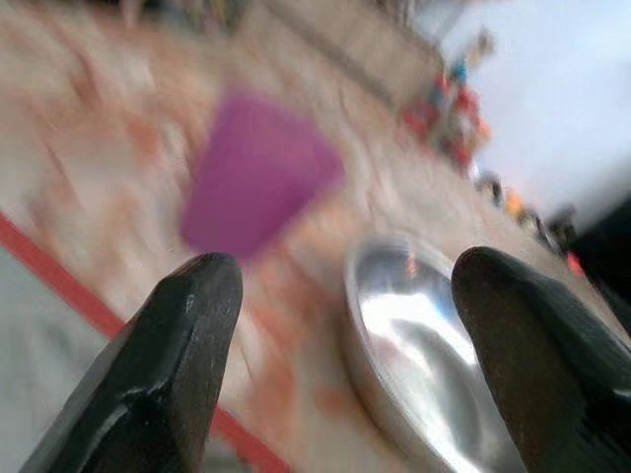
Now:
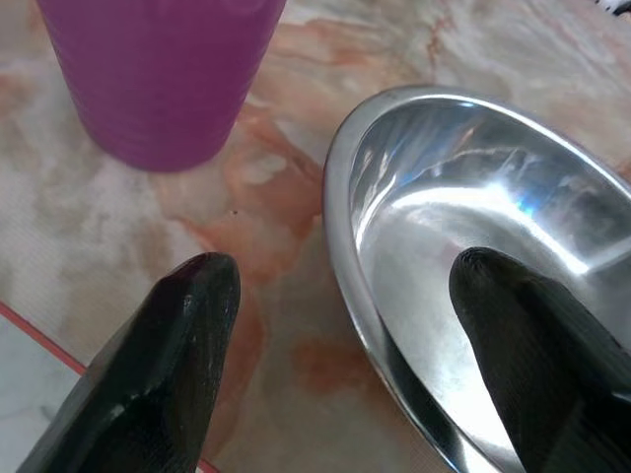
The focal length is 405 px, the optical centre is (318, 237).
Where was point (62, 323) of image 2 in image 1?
hidden
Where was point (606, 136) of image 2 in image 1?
hidden
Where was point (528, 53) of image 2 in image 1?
[429, 212]
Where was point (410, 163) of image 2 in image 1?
[375, 279]
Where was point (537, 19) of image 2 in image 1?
[432, 189]
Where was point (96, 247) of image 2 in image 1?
hidden
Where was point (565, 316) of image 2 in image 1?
on the gripper
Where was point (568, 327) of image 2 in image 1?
on the gripper
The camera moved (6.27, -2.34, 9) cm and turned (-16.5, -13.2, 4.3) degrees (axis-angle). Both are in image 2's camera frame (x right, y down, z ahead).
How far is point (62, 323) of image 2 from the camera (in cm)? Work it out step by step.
Match in image 1: hidden, so can't triangulate
Depth by eye: about 11.5 cm
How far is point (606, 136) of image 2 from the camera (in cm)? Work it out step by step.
Match in image 1: hidden, so can't triangulate
Depth by eye: about 33.9 cm
